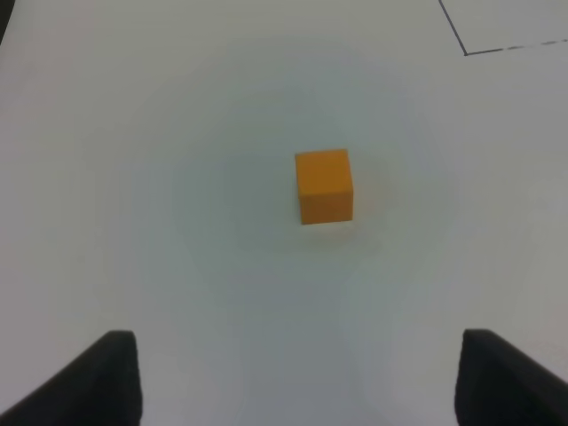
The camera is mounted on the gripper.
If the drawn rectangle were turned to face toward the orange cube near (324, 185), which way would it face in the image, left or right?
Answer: left
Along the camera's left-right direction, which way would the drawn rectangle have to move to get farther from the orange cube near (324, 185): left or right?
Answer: right
